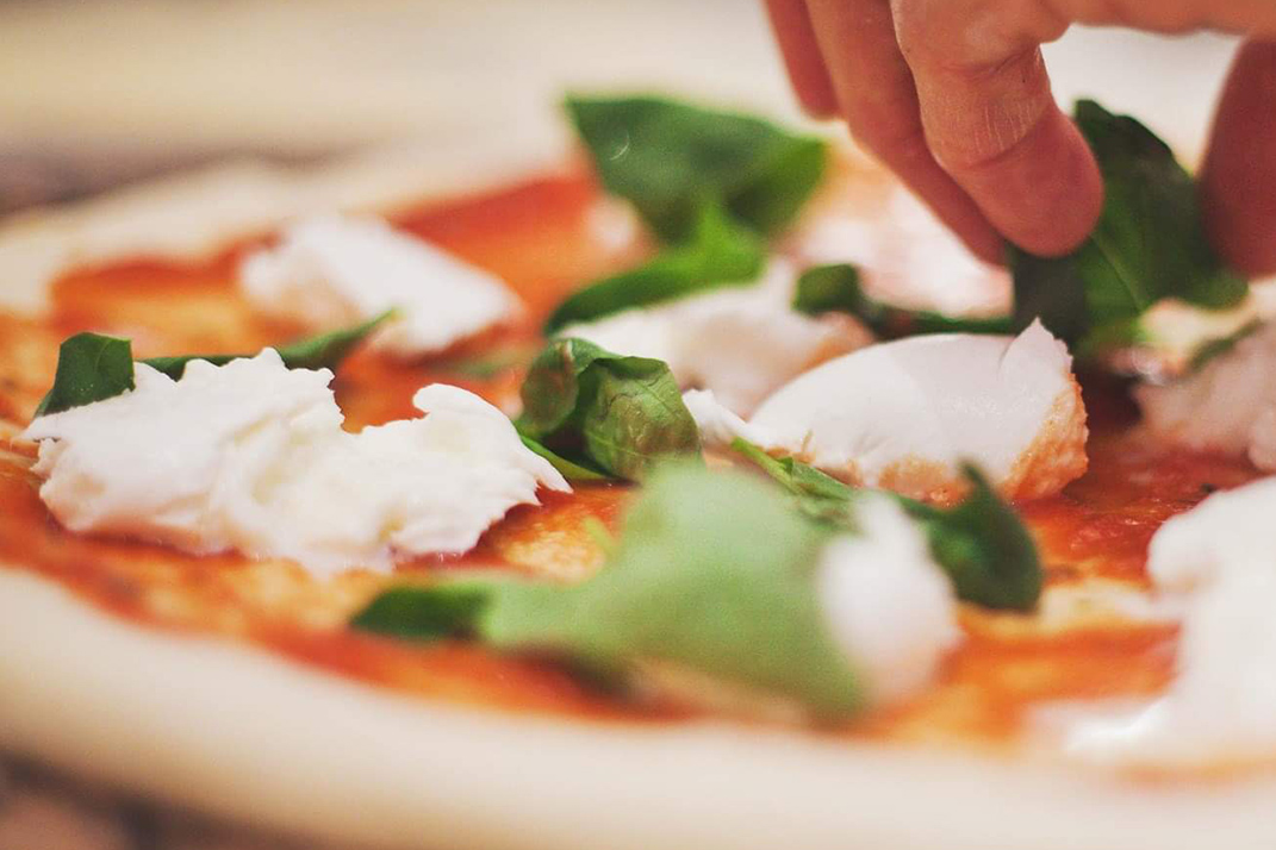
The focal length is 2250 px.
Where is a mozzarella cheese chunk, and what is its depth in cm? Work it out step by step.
Location: (281, 468)
Endpoints: (24, 436), (565, 483)
Apparent size = sqrt((565 - 24)**2 + (483 - 436)**2) = 543 px
Real size ~ 5.6 cm
Depth = focal length * real size / apparent size = 2250 * 5.6 / 543 = 23.2 cm
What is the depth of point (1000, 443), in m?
0.243
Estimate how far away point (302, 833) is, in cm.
19.4
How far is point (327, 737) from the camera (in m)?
0.196
